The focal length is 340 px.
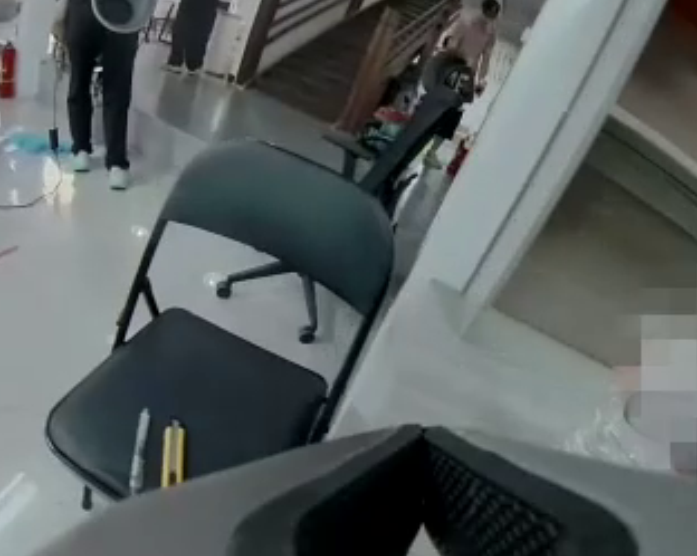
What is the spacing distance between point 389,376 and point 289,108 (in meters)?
3.800

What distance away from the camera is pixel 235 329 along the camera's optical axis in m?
1.283

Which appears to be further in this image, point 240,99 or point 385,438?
point 240,99

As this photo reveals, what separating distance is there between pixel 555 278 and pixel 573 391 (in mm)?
182

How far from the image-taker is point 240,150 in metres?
0.589

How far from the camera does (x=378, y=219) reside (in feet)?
1.880

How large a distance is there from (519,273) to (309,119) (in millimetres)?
3528

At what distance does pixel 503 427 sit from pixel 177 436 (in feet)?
1.582

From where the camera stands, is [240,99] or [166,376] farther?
[240,99]

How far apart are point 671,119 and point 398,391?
0.518 m

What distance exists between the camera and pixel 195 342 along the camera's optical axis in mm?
686

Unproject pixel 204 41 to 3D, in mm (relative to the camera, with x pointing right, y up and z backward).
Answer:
(-1649, 2483, -3143)

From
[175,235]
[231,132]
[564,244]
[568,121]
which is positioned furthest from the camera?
[231,132]

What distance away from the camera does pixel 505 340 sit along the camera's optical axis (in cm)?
46.0

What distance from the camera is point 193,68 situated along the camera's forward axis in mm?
3327

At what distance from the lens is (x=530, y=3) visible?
3127 mm

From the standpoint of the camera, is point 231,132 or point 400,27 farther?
point 400,27

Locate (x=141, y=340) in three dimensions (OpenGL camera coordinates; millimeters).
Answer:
(-412, -123, -641)

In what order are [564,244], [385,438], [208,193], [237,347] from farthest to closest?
[237,347], [208,193], [564,244], [385,438]

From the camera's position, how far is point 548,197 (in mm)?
312

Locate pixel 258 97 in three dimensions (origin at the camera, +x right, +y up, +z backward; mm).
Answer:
(-1089, 2027, -3592)

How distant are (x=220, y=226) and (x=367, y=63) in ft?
10.485

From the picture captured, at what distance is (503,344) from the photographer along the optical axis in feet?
1.473
